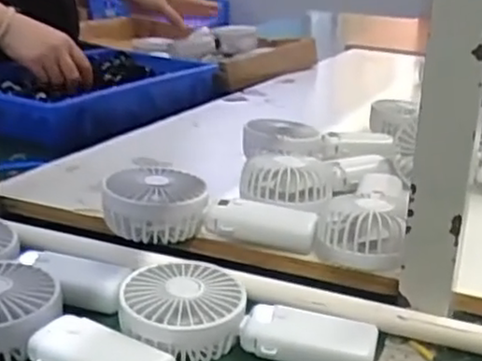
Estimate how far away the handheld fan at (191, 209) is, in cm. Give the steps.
Edge pixels: (102, 202), (317, 217)
True size: about 18.7 cm
Size in the image = sqrt((317 - 102)^2 + (217 - 202)^2) = 216 px
Focal length: about 670 px
Distance from the camera = focal length * true size / size in the image = 670 * 18.7 / 216 = 58.0 cm
